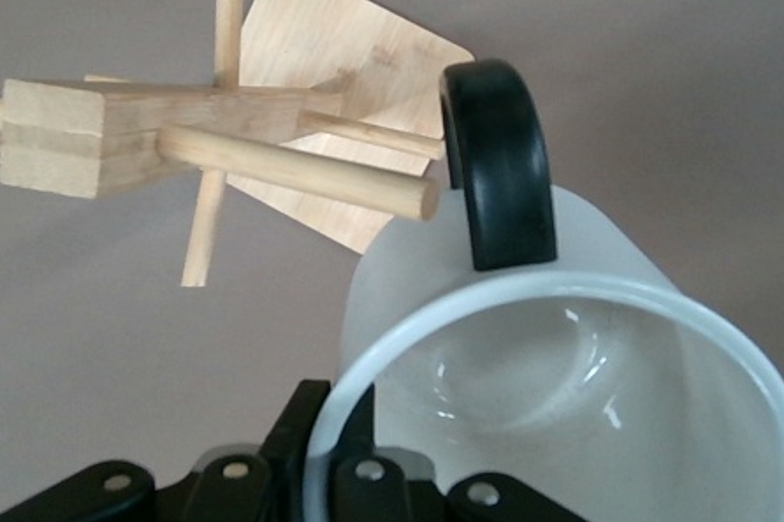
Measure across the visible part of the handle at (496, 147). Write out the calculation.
Real size ≈ 4.1 cm
Opposite edges: (486, 61), (510, 267)
Size in the image = sqrt((510 - 486)^2 + (267 - 61)^2) = 207 px
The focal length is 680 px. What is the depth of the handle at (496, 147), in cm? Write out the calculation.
Distance = focal length * real size / size in the image = 680 * 4.1 / 207 = 13.5 cm
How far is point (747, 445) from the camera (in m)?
0.142
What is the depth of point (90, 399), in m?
0.546
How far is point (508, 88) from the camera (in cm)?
13.0
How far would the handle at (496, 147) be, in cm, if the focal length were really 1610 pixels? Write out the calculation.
Distance = focal length * real size / size in the image = 1610 * 4.1 / 207 = 31.9 cm
